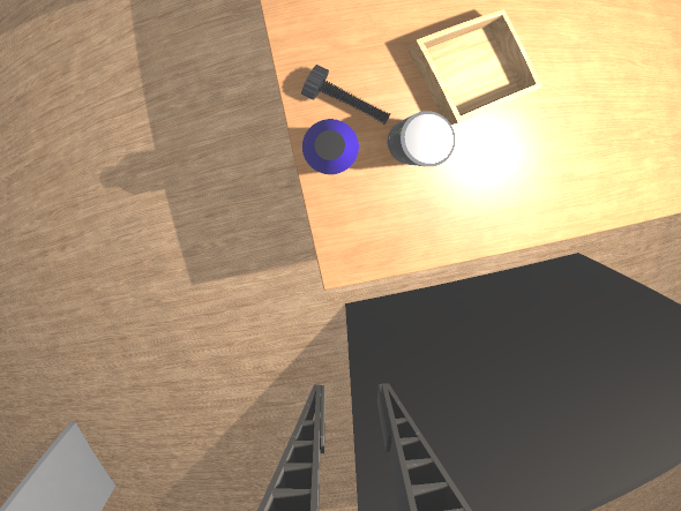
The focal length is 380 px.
Measured from the camera, the bolt at (327, 88) is 487 mm away.
From where the picture was taken, the spot at (521, 170) is about 547 mm away.
From the bin at (474, 66) to the bottle at (330, 147) it is 310 mm.
The distance between the camera and the bottle at (330, 147) comes out to 366 mm.
The actual distance between the can at (421, 140) and the bolt at (327, 88) is close to 162 mm.
